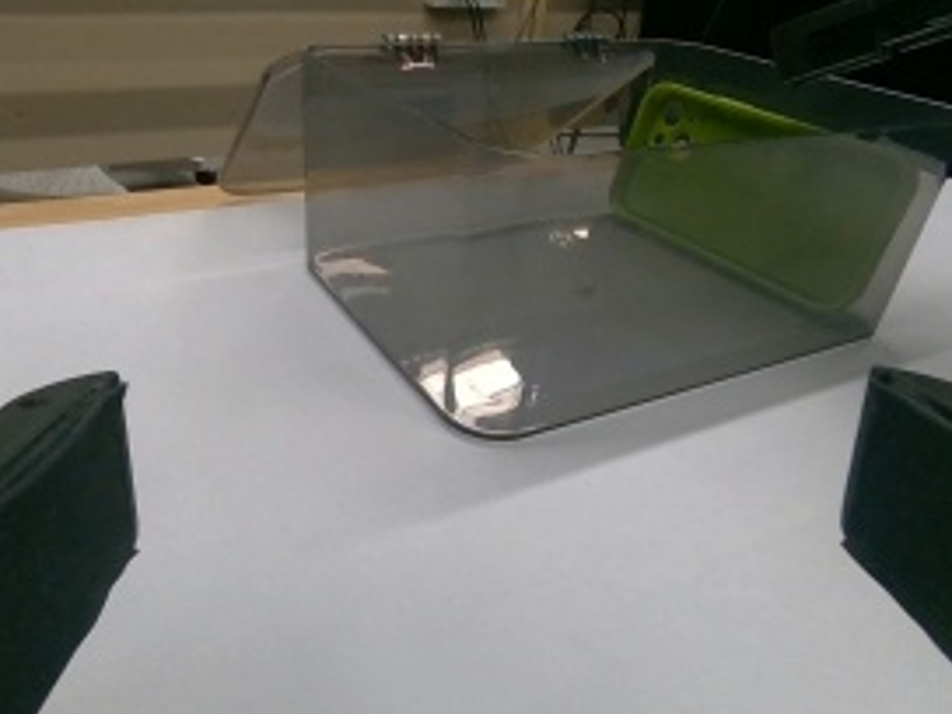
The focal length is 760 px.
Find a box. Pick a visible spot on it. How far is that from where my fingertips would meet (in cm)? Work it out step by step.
Where the fingertips would meet: pixel (476, 397), depth: about 11.2 cm
Box: pixel (614, 218), depth: about 22.5 cm
Forward = object depth - fingertip depth = 22.5 - 11.2 = 11.3 cm
Right of the fingertips: about 5.2 cm
Down from the fingertips: about -4.6 cm
Straight-line distance = sqrt(forward^2 + right^2 + down^2) = sqrt(11.3^2 + 5.2^2 + (-4.6)^2) = 13.3 cm
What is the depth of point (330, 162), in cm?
30.7
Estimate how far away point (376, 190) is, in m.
0.273
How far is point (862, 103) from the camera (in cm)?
33.1
